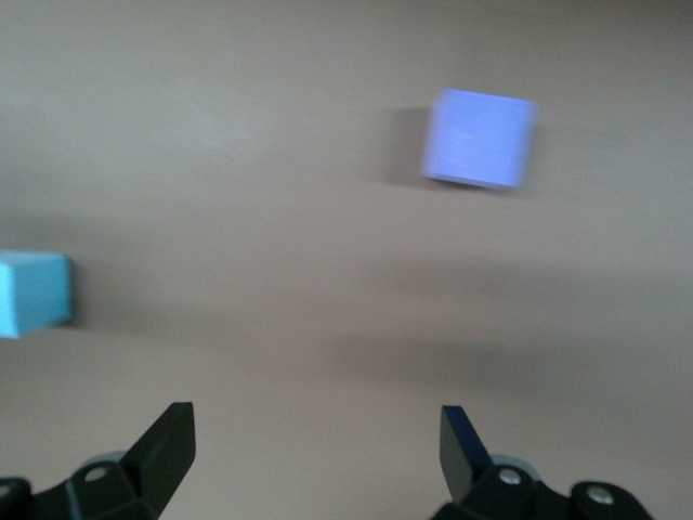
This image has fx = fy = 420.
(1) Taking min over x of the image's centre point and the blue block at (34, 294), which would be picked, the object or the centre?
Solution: The object.
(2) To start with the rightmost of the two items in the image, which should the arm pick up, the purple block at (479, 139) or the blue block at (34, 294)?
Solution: The purple block.
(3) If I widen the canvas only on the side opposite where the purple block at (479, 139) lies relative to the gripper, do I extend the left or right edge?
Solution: Left.
